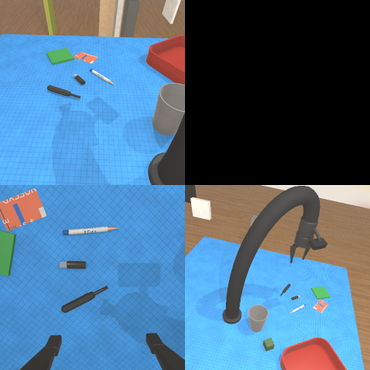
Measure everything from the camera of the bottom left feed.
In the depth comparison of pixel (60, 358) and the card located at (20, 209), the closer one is the card located at (20, 209).
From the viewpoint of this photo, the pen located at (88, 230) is 14.7 in away.
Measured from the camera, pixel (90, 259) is 15.5 in away.
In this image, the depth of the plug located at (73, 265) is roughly 15.1 in.
